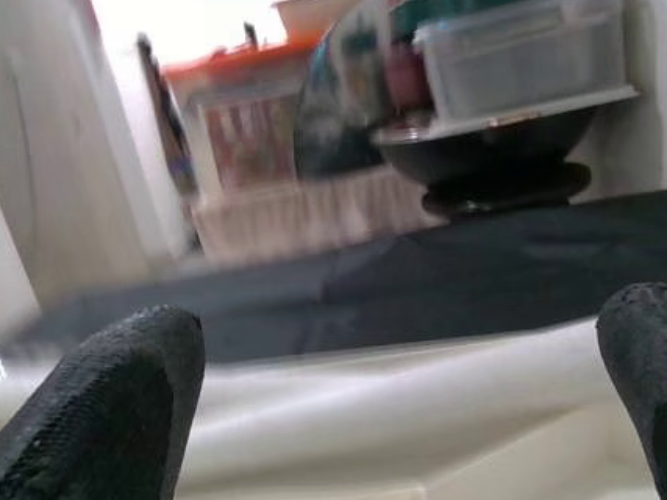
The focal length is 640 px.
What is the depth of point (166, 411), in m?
0.083
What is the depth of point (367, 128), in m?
1.268
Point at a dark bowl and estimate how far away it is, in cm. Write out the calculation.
Position in the image: (536, 144)
Opposite edges: (388, 160), (582, 138)
Span in pixels = sqrt((582 - 388)^2 + (160 - 138)^2) = 195 px
True span: about 29.0 cm
Distance from the camera = focal length * true span / span in pixels = 640 * 29.0 / 195 = 95.2 cm
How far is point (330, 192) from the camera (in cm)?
127.7
